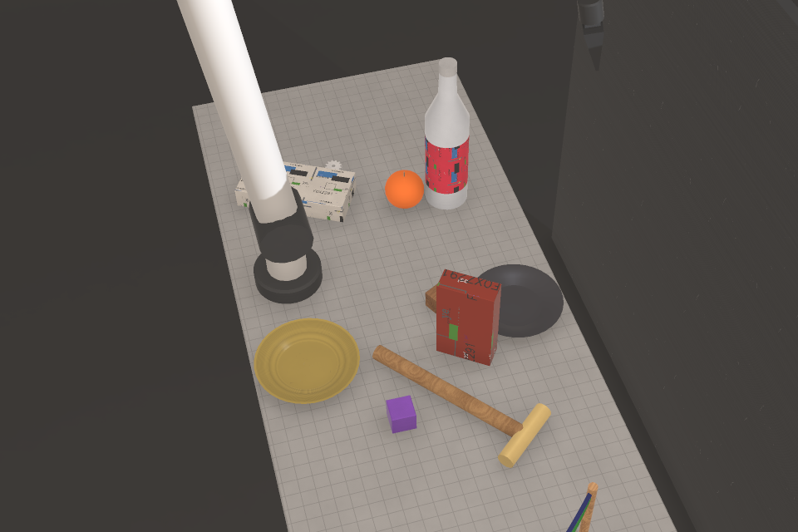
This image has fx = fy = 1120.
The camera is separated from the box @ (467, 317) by six feet.
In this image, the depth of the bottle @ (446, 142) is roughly six feet.
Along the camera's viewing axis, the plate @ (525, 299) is six feet out.
